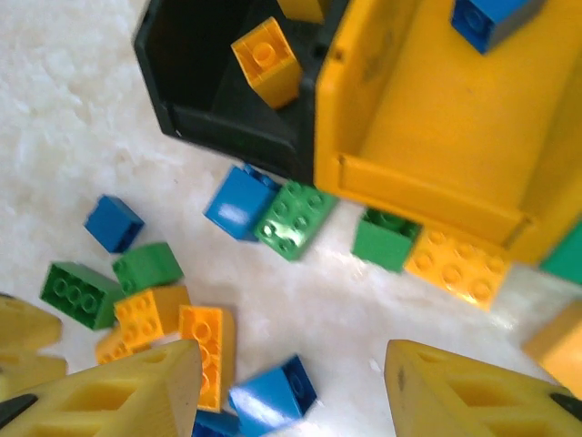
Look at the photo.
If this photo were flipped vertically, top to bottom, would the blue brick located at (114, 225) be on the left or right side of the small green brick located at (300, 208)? left
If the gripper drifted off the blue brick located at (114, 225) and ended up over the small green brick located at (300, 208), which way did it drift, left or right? right
